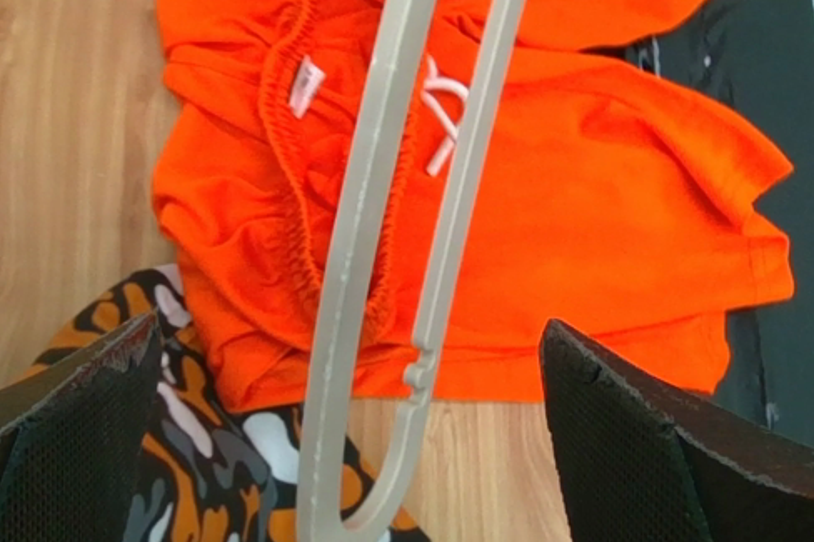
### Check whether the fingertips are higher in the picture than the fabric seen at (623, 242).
No.

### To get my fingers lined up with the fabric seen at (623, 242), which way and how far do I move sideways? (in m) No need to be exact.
0.15 m right.

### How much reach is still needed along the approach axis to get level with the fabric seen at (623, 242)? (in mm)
178 mm.

